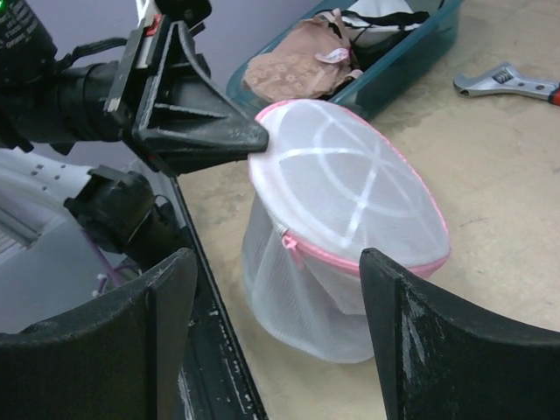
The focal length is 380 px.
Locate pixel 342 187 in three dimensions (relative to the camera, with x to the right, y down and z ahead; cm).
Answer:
(4.0, -1.4, 24.4)

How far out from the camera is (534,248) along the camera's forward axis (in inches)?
13.26

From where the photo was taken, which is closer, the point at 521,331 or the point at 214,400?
the point at 521,331

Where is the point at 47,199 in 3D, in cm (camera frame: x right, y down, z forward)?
(-27.3, -1.3, 44.4)

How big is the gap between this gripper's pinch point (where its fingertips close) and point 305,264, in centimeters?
8.8

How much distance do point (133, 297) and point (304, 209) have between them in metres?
0.146

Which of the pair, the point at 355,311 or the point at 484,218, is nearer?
the point at 355,311

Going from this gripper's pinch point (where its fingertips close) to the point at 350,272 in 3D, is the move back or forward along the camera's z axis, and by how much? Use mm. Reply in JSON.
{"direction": "forward", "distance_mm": 76}

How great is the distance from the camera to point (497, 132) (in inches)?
17.07

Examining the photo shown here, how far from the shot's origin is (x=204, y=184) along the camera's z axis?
617 mm

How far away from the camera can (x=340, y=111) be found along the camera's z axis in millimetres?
294

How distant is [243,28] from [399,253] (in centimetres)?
58.5

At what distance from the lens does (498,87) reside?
0.461m

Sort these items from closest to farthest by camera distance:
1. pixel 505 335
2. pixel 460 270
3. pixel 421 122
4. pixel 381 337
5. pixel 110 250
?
pixel 505 335 < pixel 381 337 < pixel 460 270 < pixel 110 250 < pixel 421 122

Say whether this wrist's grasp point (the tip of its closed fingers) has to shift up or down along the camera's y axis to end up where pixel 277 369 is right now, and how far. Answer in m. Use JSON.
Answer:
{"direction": "down", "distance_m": 0.139}

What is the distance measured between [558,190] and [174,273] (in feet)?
1.278

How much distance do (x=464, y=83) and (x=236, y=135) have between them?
1.239 feet

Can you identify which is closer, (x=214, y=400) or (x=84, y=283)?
(x=214, y=400)

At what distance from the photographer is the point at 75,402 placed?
0.063 metres

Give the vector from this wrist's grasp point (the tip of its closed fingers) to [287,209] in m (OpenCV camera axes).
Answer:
(0.005, -0.018, 0.078)

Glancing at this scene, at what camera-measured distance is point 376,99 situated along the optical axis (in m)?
0.519

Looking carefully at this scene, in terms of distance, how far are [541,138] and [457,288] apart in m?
0.199

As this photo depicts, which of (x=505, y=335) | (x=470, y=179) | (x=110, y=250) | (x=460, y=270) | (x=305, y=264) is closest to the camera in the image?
(x=505, y=335)

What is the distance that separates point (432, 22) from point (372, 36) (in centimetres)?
8.1

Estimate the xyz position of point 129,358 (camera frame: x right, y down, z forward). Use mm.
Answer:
(-33, 32, 82)

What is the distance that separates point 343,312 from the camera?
10.14 inches

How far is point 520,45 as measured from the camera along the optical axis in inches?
20.03
